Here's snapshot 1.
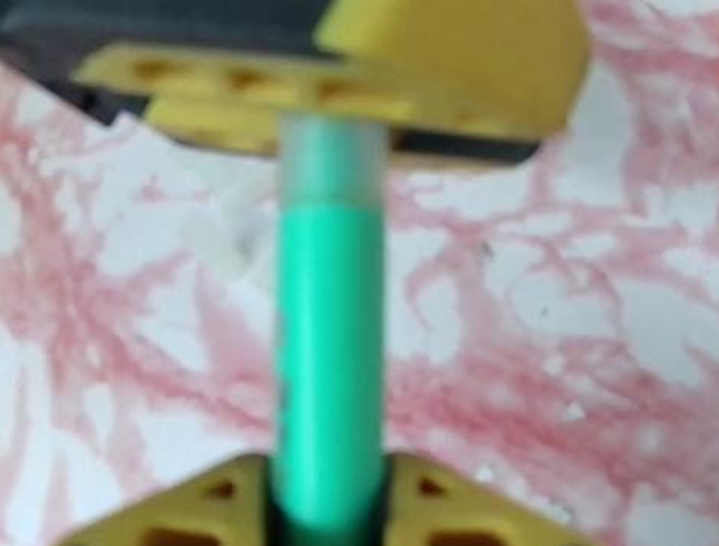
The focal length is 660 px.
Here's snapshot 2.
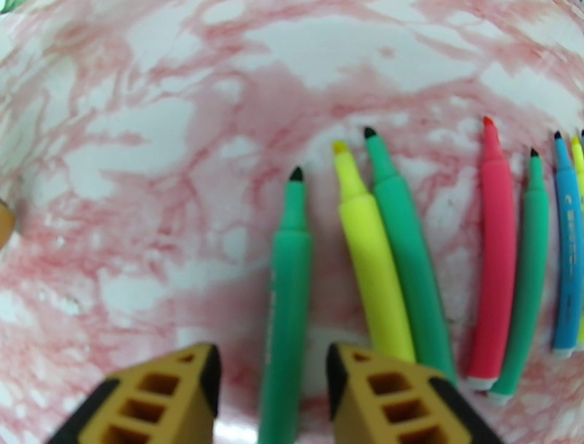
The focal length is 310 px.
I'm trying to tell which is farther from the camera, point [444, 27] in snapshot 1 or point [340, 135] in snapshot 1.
point [340, 135] in snapshot 1
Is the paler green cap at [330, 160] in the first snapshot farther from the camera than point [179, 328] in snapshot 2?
no
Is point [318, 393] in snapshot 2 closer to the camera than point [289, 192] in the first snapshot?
no
